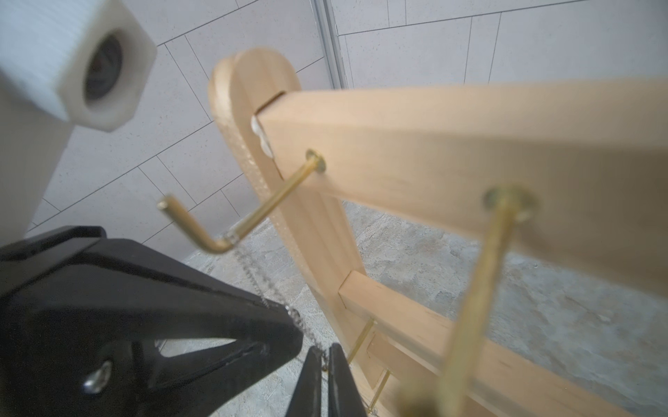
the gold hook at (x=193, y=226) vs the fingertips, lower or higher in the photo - Higher
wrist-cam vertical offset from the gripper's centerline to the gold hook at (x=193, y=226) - 7 centimeters up
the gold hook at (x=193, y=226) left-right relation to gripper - Left
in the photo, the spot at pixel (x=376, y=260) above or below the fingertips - Above
